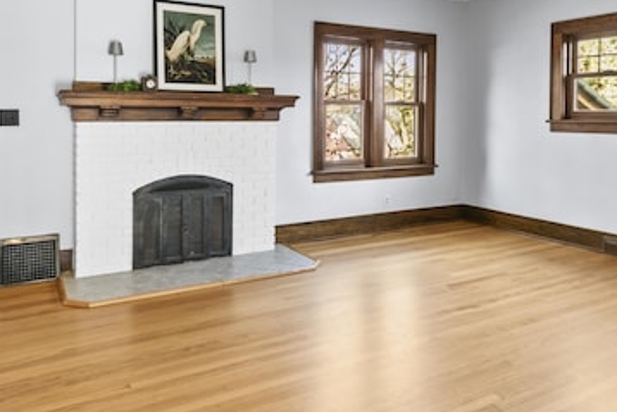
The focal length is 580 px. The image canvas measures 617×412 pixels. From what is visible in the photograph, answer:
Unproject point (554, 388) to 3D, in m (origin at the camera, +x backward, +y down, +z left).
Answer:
(-2.94, 0.90, -1.21)

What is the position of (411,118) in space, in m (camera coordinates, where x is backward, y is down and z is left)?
(-7.11, -1.09, -1.26)

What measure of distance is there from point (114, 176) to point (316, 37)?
2.68 metres

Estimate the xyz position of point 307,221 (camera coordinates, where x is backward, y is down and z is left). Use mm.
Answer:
(-6319, 164, 15)

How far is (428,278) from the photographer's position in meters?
4.91

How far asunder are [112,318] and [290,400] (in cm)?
166

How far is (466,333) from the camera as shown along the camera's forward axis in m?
3.67

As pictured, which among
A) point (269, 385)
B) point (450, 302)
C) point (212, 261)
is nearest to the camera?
point (269, 385)

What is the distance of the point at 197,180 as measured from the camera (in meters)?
5.18

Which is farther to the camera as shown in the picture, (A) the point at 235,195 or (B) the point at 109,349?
(A) the point at 235,195

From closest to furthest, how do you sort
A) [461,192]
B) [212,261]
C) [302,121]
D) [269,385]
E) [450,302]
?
[269,385], [450,302], [212,261], [302,121], [461,192]

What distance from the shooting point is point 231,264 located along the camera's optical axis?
5.10 meters

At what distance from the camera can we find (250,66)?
5.50 m

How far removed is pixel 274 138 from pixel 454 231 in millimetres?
2584

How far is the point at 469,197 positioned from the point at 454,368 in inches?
182

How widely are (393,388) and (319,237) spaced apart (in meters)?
3.54

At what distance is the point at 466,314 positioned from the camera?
403cm

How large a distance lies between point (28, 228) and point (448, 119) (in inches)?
199

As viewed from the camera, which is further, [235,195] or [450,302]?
[235,195]

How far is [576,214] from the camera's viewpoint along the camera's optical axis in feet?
20.3

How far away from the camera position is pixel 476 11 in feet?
23.5

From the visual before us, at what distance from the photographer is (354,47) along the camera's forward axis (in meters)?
6.52
